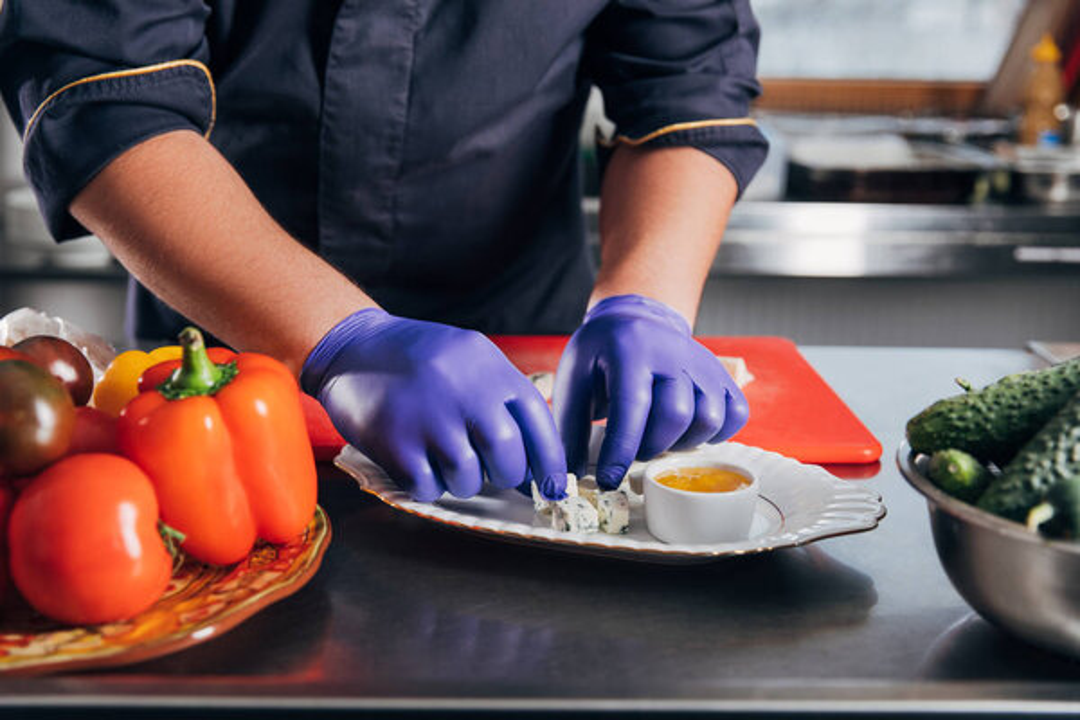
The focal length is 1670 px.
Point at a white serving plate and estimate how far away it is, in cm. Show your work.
Position in the image: (773, 517)
Edges: (335, 463), (881, 512)
Size in the image = √((881 - 335)² + (512 - 463)²) = 548 px
Actual size ≈ 31.0 cm
Depth = focal length × actual size / size in the image = 1670 × 31.0 / 548 = 94.5 cm
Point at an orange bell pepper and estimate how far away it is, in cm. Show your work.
Position in the image: (224, 450)
Edges: (180, 333), (258, 537)
Size in the image = √((258 - 180)² + (537 - 333)²) = 218 px
Actual size ≈ 11.3 cm
Depth = focal length × actual size / size in the image = 1670 × 11.3 / 218 = 86.6 cm
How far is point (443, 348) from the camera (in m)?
0.97
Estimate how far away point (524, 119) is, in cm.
137.8
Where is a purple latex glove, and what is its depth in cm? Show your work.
Position in the image: (434, 405)
Edges: (315, 348), (566, 470)
Size in the image = √((566 - 315)² + (470 - 348)²) = 279 px
Actual size ≈ 15.9 cm
Depth = focal length × actual size / size in the image = 1670 × 15.9 / 279 = 95.2 cm
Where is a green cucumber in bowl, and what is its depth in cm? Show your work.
Position in the image: (996, 414)
Edges: (911, 447), (1079, 382)
Size in the image = √((1079 - 911)² + (447 - 382)²) = 180 px
Actual size ≈ 9.0 cm
Depth = focal length × actual size / size in the image = 1670 × 9.0 / 180 = 83.5 cm
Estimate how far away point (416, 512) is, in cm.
93.5
